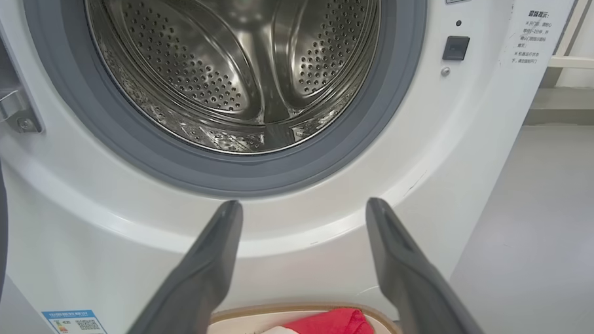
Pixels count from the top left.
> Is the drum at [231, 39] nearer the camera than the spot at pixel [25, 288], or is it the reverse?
spot at pixel [25, 288]
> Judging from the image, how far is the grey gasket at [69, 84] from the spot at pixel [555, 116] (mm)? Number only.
1505
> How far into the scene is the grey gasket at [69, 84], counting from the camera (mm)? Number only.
267
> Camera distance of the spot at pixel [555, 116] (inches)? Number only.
46.1
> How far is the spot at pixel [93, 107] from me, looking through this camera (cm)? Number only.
28.2
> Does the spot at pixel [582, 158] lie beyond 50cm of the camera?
Yes.
